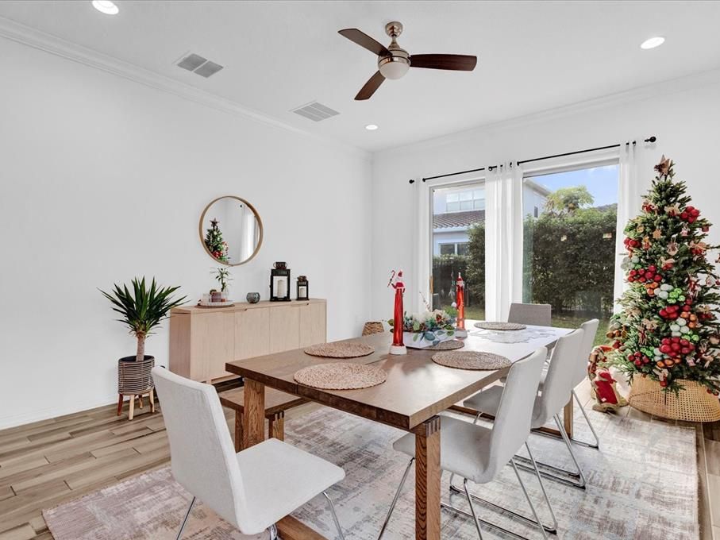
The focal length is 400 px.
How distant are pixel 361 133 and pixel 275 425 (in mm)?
3906

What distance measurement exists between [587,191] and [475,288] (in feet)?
5.30

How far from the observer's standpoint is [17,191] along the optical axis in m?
2.87

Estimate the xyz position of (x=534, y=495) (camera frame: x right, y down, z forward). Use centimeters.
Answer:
(88, 113, 200)

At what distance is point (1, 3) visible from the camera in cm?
260

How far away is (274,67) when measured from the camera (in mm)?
3357

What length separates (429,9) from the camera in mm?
2603

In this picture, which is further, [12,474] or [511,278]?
[511,278]

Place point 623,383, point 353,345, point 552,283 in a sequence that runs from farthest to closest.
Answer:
point 552,283, point 623,383, point 353,345

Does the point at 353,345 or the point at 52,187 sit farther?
the point at 52,187

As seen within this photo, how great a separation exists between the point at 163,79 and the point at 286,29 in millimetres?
1426

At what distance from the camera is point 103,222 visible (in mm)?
3284

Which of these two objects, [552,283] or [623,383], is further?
[552,283]

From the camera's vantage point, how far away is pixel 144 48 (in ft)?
10.1

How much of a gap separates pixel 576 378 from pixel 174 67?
12.5 ft

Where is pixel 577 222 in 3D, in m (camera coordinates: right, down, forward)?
(2.35, -0.51, 4.30)

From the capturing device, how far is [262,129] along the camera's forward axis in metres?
4.48

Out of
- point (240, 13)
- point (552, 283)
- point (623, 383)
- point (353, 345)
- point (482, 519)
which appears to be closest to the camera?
point (482, 519)

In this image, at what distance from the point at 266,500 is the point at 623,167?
4.21 metres

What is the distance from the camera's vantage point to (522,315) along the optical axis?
136 inches

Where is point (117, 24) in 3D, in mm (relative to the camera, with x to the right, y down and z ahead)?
(-1691, -1710, 2786)

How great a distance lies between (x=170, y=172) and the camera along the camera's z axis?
12.2 feet

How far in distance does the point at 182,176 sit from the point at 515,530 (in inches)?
147
